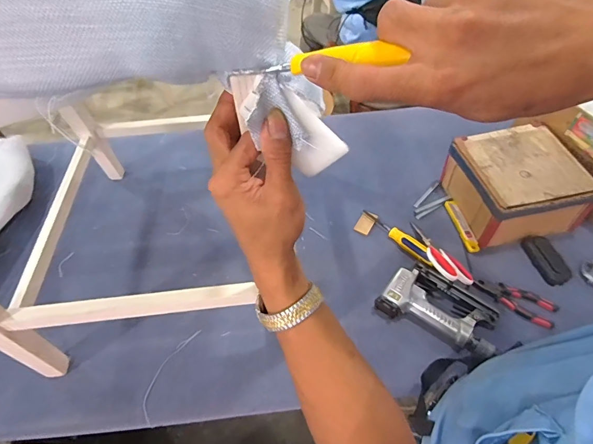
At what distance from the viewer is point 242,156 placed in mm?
299

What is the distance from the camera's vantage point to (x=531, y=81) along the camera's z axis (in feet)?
0.625

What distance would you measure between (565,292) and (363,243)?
40.5 cm

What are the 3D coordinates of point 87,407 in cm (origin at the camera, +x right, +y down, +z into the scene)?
(-35.8, 31.8, 65.0)

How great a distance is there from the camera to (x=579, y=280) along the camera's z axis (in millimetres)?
743

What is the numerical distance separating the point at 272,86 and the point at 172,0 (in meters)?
0.083

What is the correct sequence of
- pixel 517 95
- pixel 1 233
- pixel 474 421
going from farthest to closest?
1. pixel 1 233
2. pixel 474 421
3. pixel 517 95

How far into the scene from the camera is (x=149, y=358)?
0.681 meters

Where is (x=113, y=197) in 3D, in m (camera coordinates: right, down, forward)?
(-0.454, -0.060, 0.954)

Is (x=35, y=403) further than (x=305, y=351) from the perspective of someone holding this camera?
Yes

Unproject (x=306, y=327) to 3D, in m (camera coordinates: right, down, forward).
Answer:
(0.009, 0.092, 0.328)

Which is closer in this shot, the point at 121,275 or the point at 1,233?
the point at 121,275

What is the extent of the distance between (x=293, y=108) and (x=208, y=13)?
0.085 m

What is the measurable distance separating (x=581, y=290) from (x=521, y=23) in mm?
749

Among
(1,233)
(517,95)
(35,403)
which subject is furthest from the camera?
(1,233)

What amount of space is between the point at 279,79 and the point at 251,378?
0.550m

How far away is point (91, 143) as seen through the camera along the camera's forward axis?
2.844 ft

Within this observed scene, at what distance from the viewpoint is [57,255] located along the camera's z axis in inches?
32.47

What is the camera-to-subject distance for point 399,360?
67.2cm

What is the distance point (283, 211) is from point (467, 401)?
0.317m

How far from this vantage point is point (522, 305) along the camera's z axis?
72.1 centimetres

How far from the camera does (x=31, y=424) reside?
675 millimetres

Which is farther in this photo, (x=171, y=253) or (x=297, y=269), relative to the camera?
(x=171, y=253)
